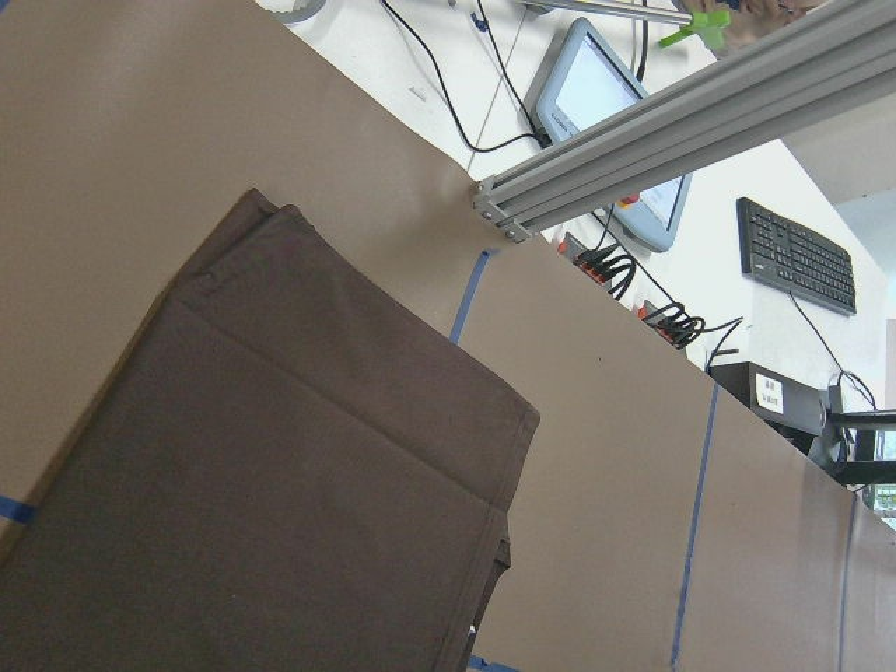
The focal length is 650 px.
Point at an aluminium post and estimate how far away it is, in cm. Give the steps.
Location: (671, 126)
Endpoints: (677, 83), (709, 164)
Size in pixels = √((709 − 677)² + (164 − 83)²) = 87 px
Physical size ≈ 6.3 cm
Depth = focal length × physical size ÷ size in pixels = 650 × 6.3 ÷ 87 = 47.1 cm
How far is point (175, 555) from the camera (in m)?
0.414
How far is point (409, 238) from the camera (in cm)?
57.3
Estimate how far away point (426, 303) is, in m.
0.573
